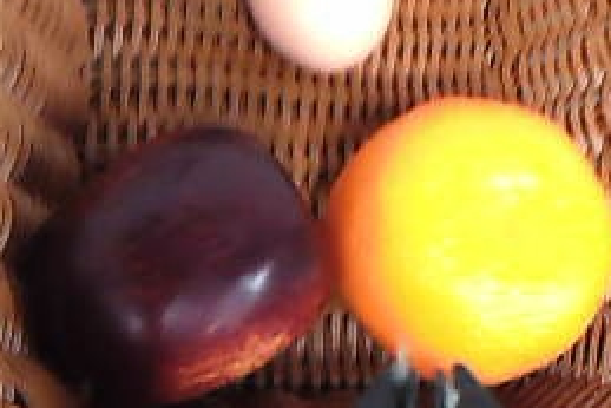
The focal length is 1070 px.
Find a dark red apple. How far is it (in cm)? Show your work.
Position in the image: (178, 274)
Endpoints: (44, 352), (299, 195)
Size in the image = √((299 − 44)² + (352 − 195)²) = 299 px
True size ≈ 6.8 cm
Distance = focal length × true size / size in the image = 1070 × 6.8 / 299 = 24.3 cm
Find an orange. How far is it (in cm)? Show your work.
Position in the image: (470, 215)
Endpoints: (372, 137), (573, 339)
Size in the image = √((573 − 372)² + (339 − 137)²) = 285 px
True size ≈ 7.3 cm
Distance = focal length × true size / size in the image = 1070 × 7.3 / 285 = 27.4 cm
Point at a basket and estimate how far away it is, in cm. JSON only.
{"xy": [93, 24], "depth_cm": 30.8}
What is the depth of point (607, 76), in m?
0.321
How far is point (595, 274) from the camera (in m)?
0.274
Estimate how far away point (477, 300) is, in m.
0.258
